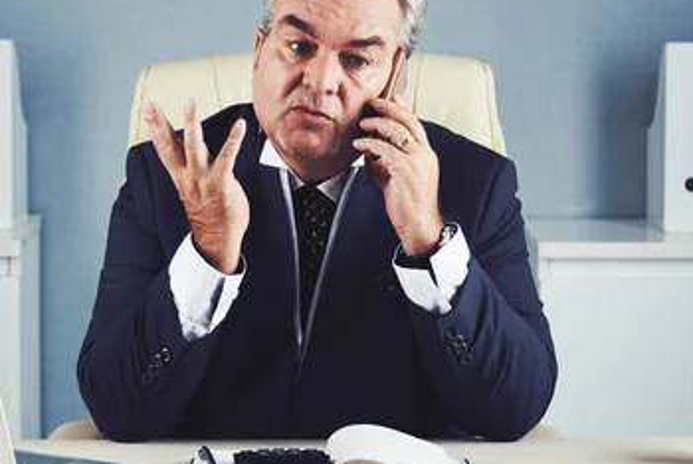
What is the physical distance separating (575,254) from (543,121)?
555mm

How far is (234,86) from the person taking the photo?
2332 mm

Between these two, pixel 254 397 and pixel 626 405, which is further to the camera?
pixel 626 405

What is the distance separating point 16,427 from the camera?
3.00 metres

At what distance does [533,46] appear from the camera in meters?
3.42

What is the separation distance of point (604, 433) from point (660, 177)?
0.56 m

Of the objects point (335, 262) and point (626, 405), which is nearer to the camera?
point (335, 262)

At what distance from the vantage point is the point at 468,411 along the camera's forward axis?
1834 millimetres

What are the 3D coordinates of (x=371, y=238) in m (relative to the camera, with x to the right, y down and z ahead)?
(0.03, 0.01, 1.99)

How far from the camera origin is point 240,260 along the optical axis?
174 cm

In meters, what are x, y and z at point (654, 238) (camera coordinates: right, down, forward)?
(0.61, 0.01, 3.05)

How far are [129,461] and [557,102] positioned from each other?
2114 millimetres

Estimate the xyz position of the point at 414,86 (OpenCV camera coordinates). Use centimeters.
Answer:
(10, -22, 231)

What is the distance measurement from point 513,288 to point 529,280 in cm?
4

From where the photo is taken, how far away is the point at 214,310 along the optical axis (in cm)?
173

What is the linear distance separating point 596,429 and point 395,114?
54.8 inches

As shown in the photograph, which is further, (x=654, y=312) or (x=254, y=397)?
(x=654, y=312)

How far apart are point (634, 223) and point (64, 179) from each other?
127 centimetres

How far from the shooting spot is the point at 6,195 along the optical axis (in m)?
3.05

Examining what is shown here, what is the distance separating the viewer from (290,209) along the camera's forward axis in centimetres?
199

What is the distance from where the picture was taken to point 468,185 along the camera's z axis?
205 centimetres
